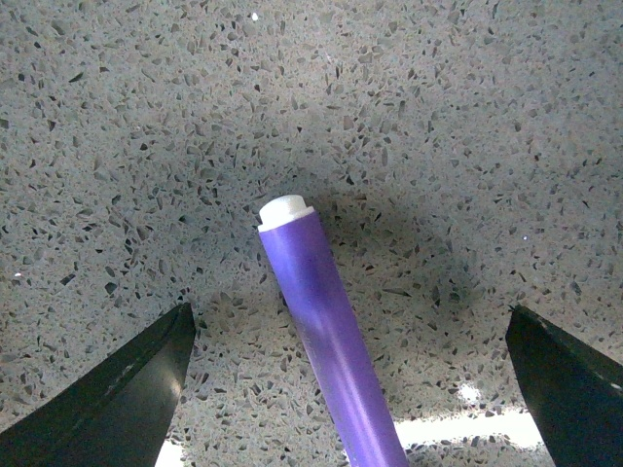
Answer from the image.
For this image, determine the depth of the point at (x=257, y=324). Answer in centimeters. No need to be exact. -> roughly 11 cm
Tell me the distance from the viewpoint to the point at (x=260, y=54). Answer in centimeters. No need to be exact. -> roughly 10 cm
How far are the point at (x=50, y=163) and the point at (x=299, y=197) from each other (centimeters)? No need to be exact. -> roughly 6 cm
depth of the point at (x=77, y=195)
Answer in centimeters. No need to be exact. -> roughly 10 cm
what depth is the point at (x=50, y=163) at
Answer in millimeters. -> roughly 98 mm
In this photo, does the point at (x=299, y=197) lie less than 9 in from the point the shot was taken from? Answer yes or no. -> yes
